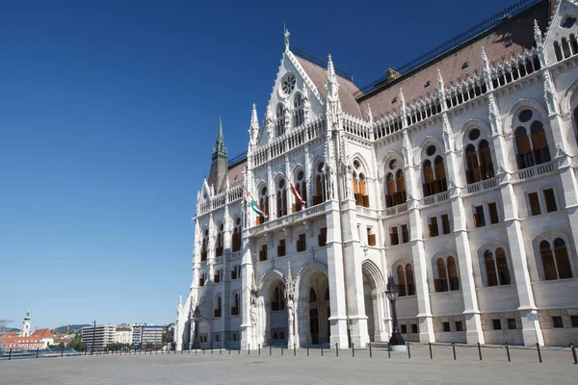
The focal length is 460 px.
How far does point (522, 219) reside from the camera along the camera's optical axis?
32.5 meters

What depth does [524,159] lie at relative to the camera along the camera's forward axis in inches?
1323

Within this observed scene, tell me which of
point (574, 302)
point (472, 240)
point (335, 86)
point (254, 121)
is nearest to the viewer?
point (574, 302)

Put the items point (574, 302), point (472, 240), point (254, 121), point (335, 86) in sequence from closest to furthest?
point (574, 302), point (472, 240), point (335, 86), point (254, 121)

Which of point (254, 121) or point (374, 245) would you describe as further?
point (254, 121)

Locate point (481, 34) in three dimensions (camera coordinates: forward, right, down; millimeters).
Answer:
(41156, 17016, -14031)

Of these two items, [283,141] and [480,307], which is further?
[283,141]

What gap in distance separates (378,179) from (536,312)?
57.8 feet

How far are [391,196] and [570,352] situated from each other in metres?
20.1

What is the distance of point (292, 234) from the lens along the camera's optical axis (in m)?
44.8

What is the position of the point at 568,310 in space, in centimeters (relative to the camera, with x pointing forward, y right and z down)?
(2923, 1760, 742)

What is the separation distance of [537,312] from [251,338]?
85.7 ft

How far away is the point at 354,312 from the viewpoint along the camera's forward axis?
3703cm

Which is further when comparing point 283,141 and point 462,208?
point 283,141

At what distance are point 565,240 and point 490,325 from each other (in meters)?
7.85

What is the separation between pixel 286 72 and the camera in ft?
167

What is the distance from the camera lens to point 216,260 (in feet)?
199

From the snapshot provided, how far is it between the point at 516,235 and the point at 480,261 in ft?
11.8

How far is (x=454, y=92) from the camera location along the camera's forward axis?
3862 centimetres

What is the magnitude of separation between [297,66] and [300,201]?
1507cm

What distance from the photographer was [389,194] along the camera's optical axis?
139 ft

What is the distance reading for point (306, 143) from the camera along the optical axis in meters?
45.2

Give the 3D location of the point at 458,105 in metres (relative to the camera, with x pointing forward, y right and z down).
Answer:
(37.84, 13.76, -7.10)
